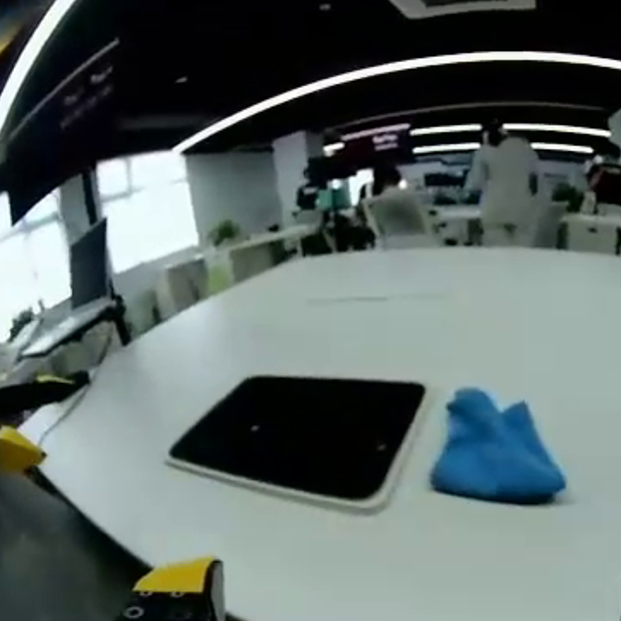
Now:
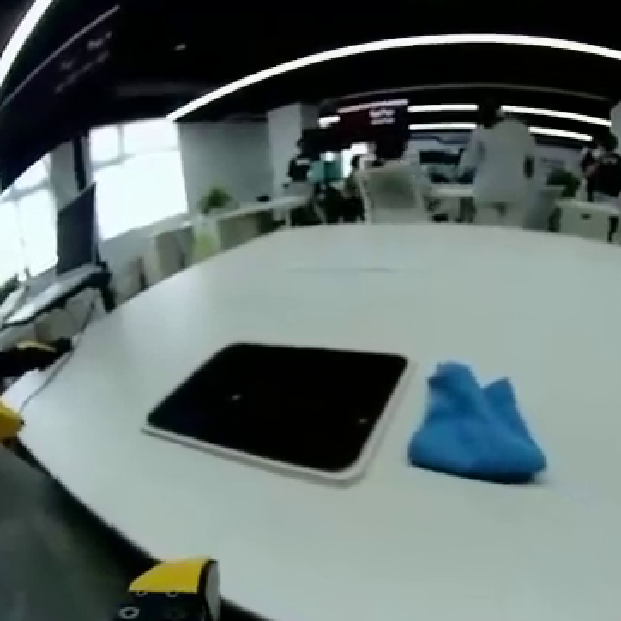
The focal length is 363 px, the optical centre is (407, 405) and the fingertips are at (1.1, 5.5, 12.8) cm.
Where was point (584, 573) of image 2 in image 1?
[604, 588]
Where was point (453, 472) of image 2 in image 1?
[475, 496]
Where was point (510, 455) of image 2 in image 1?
[530, 477]
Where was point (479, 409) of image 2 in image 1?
[498, 433]
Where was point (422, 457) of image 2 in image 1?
[445, 482]
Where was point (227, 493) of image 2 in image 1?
[253, 523]
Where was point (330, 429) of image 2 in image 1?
[352, 458]
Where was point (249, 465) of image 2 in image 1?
[274, 496]
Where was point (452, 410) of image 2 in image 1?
[472, 435]
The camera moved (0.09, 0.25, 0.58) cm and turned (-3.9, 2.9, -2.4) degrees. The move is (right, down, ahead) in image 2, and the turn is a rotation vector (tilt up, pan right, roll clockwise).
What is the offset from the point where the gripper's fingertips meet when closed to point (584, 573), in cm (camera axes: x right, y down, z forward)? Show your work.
In image 1: (604, 588)
Lens distortion: too large to triangulate
Depth ≈ 16.6 cm
Right of the camera ≈ 9.7 cm
Down from the camera ≈ 9.2 cm
Offset = (right, down, depth) − fingertips = (9.7, 9.2, 16.6) − (1.1, 5.5, 12.8) = (8.6, 3.7, 3.8) cm
If I closed now, would that point be between the fingertips? no
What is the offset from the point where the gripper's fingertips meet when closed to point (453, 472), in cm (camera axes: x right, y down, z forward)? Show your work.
In image 1: (475, 496)
Lens distortion: small
Corrected for the turn = (475, 496) rotated by (3.9, -2.9, 2.4) degrees = (452, 472)
Shift in x = 452 − 453 = -1 px, too small to triangulate
Depth ≈ 23.2 cm
Right of the camera = (x − centre x) × depth ÷ focal length = (453 − 407) × 23.2 ÷ 363 = 2.9 cm
Down from the camera = (y − centre y) × depth ÷ focal length = (472 − 405) × 23.2 ÷ 363 = 4.3 cm
Offset = (right, down, depth) − fingertips = (2.9, 4.3, 23.2) − (1.1, 5.5, 12.8) = (1.8, -1.2, 10.4) cm
If I closed now, would that point be between the fingertips? no
